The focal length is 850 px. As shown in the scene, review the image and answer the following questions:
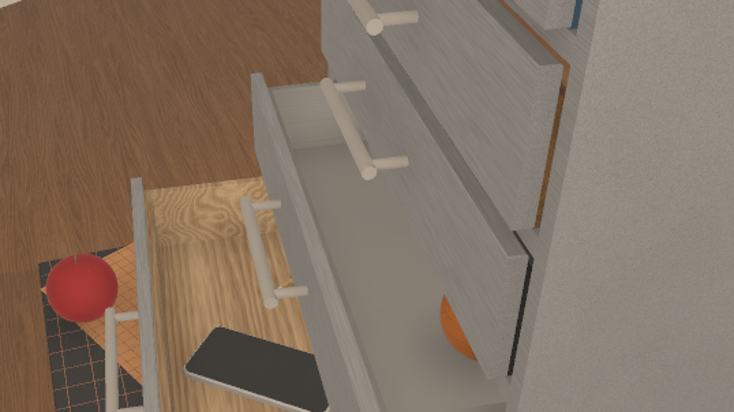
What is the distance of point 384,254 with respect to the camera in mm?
775

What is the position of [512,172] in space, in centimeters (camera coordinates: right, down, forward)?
(7.1, -1.6, 43.5)

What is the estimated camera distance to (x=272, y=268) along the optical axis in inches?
36.39

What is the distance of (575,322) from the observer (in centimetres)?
46.4

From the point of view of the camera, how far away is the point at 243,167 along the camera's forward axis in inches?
113.43

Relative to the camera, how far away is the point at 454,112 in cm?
50.7

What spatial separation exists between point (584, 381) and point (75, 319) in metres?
0.542

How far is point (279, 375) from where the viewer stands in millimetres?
779

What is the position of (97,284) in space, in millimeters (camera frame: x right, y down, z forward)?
(-270, 78, 833)

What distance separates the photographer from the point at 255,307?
2.852ft

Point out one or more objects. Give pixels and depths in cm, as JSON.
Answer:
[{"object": "phone", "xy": [259, 371], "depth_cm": 78.2}]

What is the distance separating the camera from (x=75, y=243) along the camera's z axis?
8.206 feet
